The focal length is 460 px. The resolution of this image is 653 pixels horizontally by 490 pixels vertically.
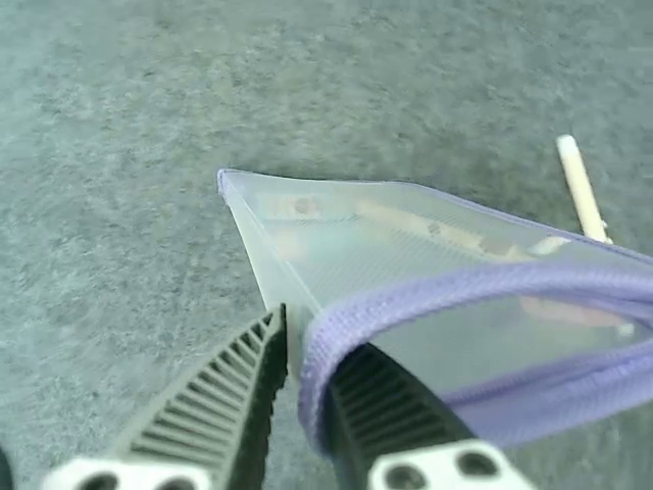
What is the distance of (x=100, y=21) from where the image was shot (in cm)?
30.8

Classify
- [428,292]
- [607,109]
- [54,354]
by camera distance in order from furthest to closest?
[607,109]
[54,354]
[428,292]

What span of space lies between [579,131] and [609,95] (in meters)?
0.040

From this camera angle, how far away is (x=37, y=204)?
28.8 centimetres

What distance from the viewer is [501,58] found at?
0.336 meters

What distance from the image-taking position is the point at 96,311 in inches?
11.14

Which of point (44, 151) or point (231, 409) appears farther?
point (44, 151)

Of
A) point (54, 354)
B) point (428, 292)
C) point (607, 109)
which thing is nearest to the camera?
point (428, 292)

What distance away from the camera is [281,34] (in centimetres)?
32.0

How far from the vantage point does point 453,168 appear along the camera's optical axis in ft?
1.052

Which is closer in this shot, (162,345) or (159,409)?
(159,409)

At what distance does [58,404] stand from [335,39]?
0.967 ft

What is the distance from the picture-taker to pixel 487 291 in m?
0.093

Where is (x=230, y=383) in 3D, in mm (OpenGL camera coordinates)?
(-21, -30, -102)

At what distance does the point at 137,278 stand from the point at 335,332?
0.224 metres

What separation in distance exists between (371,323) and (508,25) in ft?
1.089

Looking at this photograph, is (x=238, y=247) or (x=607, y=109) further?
(x=607, y=109)

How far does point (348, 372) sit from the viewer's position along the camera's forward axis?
104mm

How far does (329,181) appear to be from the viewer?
309mm

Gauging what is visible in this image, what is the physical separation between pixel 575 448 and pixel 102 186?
0.350 meters

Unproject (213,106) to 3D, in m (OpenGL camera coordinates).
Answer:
(-0.074, 0.093, -0.308)

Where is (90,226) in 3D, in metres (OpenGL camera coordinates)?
(-0.147, 0.013, -0.289)

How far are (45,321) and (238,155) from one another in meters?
0.155
